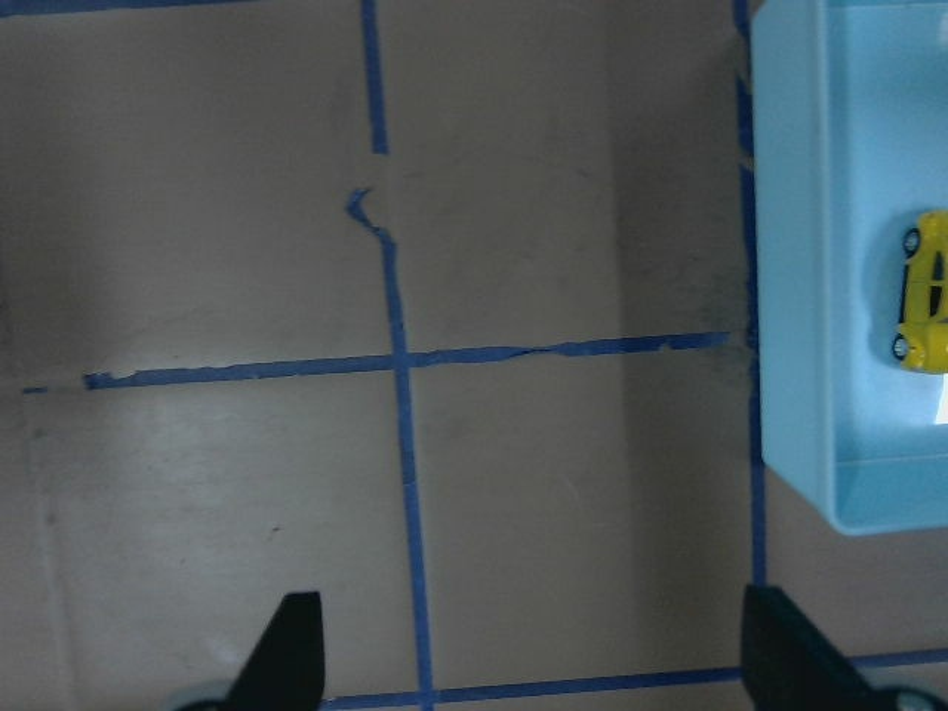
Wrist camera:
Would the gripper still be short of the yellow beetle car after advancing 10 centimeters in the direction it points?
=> yep
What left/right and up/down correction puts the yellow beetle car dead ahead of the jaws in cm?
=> right by 27.1 centimeters, up by 3.9 centimeters
